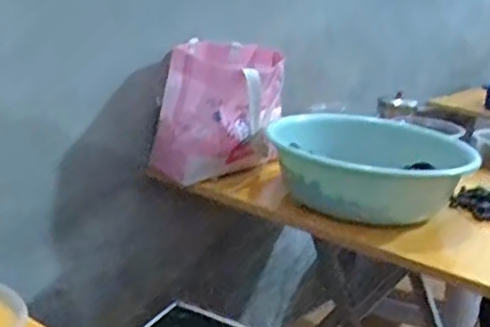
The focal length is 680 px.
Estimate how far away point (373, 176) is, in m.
0.988
